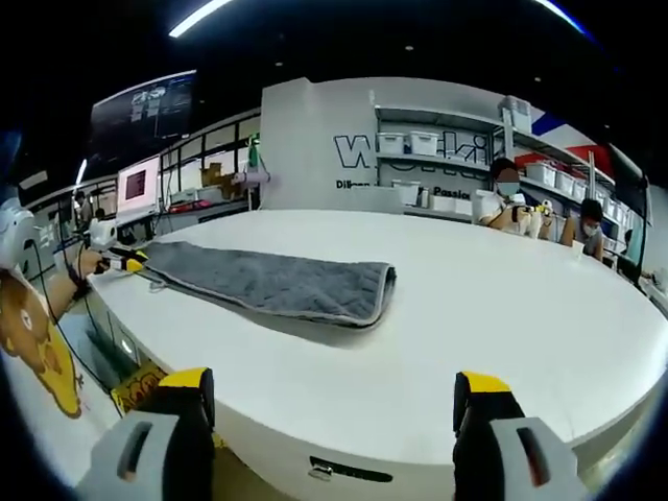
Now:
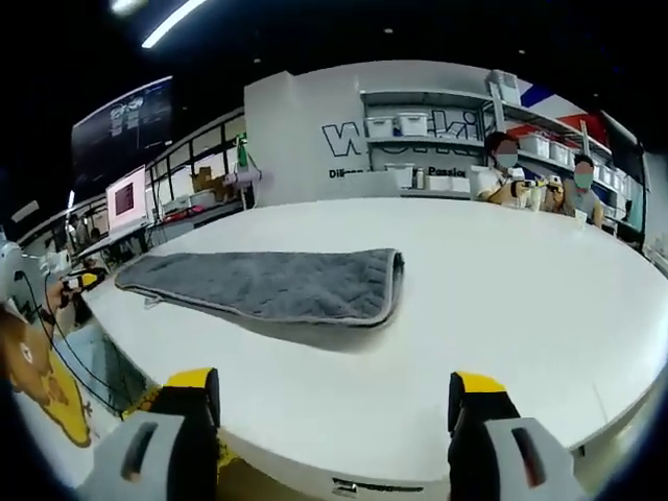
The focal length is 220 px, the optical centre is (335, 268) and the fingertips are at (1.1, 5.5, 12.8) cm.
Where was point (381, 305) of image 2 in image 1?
[371, 311]
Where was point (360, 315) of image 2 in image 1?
[353, 316]
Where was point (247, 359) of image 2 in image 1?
[248, 346]
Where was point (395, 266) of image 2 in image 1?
[387, 278]
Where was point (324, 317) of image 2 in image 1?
[321, 313]
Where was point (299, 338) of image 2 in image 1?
[296, 332]
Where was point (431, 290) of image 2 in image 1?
[419, 303]
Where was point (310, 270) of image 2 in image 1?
[310, 274]
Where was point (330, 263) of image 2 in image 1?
[329, 270]
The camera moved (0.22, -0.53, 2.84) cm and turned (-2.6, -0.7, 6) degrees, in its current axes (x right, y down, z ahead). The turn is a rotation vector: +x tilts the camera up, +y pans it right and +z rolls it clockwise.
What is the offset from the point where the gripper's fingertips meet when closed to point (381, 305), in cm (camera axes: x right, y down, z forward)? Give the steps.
Match in image 1: (371, 311)
Lens distortion: small
Without the rotation = (371, 311) rotated by (2.6, 0.7, -6) degrees = (377, 297)
Parallax in y = 297 - 305 = -8 px, too small to triangulate
Depth by eye ≈ 21.2 cm
Right of the camera = (x - centre x) * depth / focal length = (381 - 335) * 21.2 / 220 = 4.4 cm
Down from the camera = (y - centre y) * depth / focal length = (305 - 268) * 21.2 / 220 = 3.6 cm
Offset = (right, down, depth) - fingertips = (4.4, 3.6, 21.2) - (1.1, 5.5, 12.8) = (3.3, -1.9, 8.4) cm
Between the fingers? no
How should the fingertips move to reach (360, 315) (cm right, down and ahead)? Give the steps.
Match in image 1: (353, 316)
Lens distortion: too large to triangulate
Depth by eye ≈ 19.9 cm
Right of the camera = (x - centre x) * depth / focal length = (360 - 335) * 19.9 / 220 = 2.3 cm
Down from the camera = (y - centre y) * depth / focal length = (315 - 268) * 19.9 / 220 = 4.3 cm
Offset = (right, down, depth) - fingertips = (2.3, 4.3, 19.9) - (1.1, 5.5, 12.8) = (1.2, -1.2, 7.1) cm
Between the fingers? no
